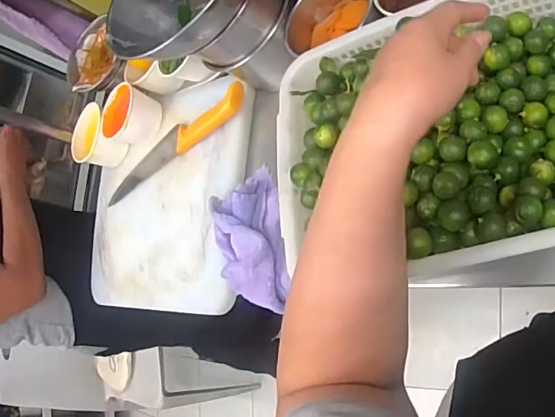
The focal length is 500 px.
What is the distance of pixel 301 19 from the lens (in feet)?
2.04

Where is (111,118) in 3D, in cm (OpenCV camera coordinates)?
(-30.0, -15.0, 82.9)

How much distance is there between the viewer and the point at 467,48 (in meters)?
0.32

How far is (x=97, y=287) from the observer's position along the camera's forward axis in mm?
905

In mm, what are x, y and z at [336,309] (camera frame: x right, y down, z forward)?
(37, 66, 324)

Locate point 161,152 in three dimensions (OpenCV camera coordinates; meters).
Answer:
(-0.201, -0.091, 0.827)

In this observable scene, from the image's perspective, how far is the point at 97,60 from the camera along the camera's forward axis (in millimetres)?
908

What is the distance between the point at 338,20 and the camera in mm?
603

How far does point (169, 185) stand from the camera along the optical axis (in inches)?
31.27

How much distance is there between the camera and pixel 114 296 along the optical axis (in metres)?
0.84

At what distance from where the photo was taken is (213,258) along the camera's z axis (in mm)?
691

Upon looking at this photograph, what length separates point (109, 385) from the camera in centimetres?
154.8

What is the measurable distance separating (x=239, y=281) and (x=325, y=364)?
327 millimetres
